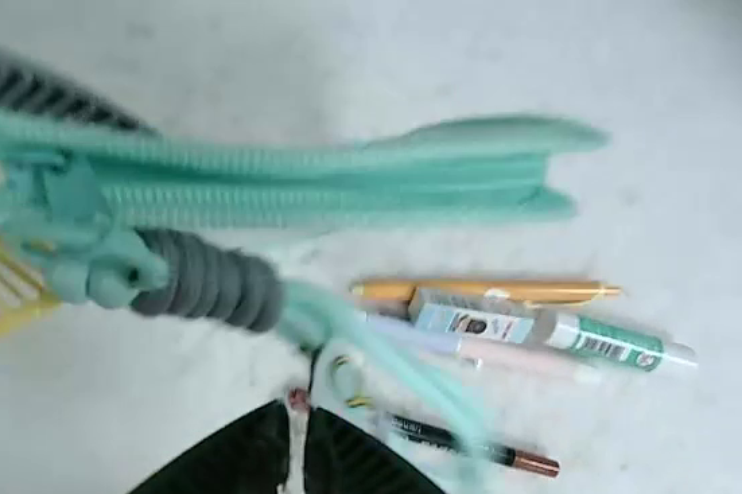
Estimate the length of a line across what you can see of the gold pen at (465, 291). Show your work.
Actual size ≈ 15.7 cm
Edge pixels: (350, 290), (620, 293)
Apparent size = √((620 - 350)² + (293 - 290)²) = 270 px
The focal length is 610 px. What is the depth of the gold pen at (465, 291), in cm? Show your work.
Depth = focal length · actual size / apparent size = 610 · 15.7 / 270 = 35.5 cm
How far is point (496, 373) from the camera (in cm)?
33.6
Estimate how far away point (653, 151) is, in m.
0.365
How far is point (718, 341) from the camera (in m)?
0.358
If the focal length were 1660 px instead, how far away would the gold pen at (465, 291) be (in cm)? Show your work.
Depth = focal length · actual size / apparent size = 1660 · 15.7 / 270 = 96.5 cm
